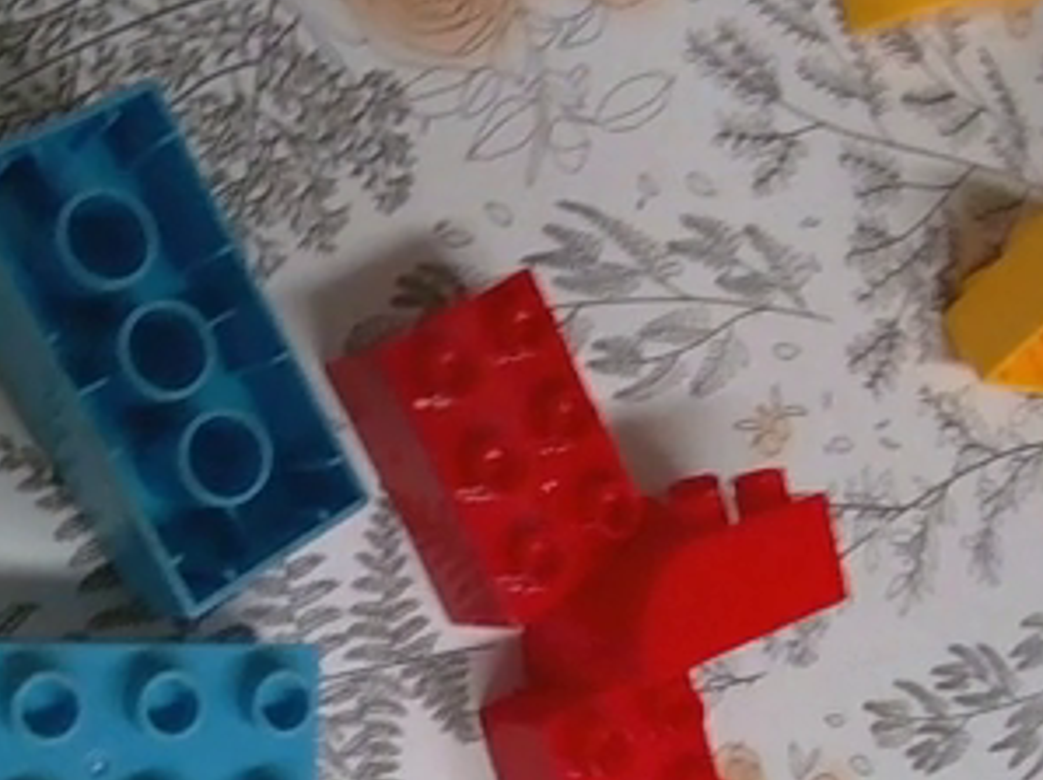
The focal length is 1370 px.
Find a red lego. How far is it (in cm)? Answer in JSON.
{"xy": [512, 491], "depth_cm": 20.6}
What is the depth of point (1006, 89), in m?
0.31
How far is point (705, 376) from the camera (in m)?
0.26
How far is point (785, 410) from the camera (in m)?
0.27
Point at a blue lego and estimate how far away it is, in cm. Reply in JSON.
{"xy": [117, 306], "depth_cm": 18.2}
